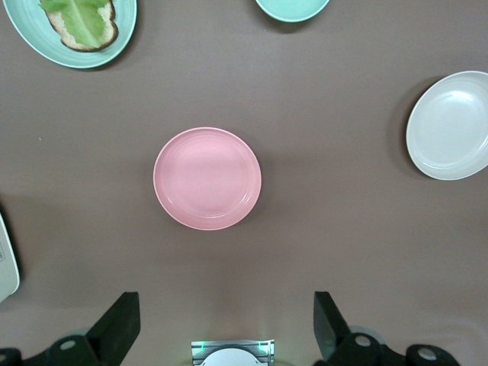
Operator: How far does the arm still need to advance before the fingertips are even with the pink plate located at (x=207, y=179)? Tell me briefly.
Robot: 41.0 centimeters more.
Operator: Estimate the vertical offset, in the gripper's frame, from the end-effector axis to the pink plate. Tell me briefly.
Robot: Around 3.9 centimeters up, I think.
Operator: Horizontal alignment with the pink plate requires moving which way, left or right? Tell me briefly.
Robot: Left, that's it.
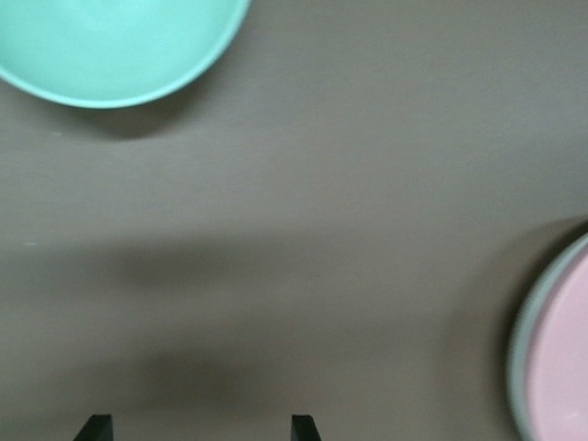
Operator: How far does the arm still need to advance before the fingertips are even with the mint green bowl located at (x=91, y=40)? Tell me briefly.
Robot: 7.5 centimeters more.
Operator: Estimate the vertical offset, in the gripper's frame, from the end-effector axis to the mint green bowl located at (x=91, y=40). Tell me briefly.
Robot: Around 17.0 centimeters up, I think.
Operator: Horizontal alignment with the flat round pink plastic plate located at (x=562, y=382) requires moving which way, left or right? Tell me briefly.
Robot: Right, that's it.
